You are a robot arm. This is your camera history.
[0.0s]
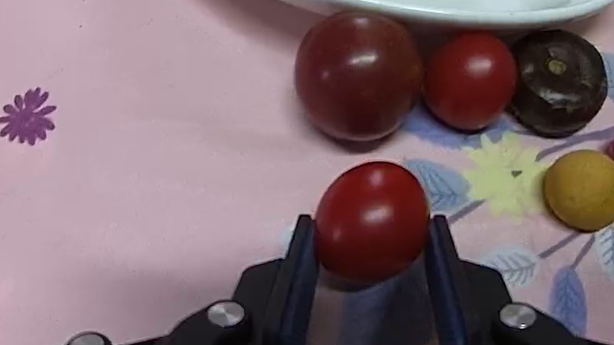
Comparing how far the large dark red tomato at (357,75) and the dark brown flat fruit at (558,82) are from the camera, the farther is the dark brown flat fruit.
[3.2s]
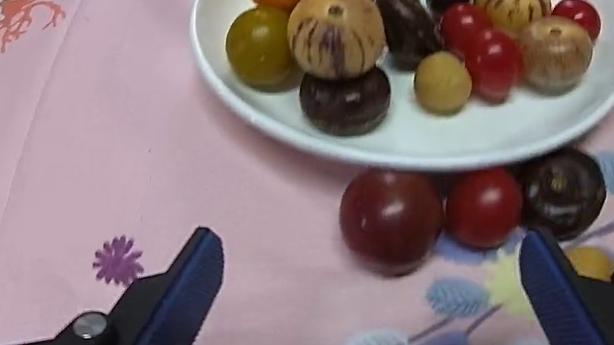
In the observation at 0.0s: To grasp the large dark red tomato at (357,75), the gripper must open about 0.038 m.
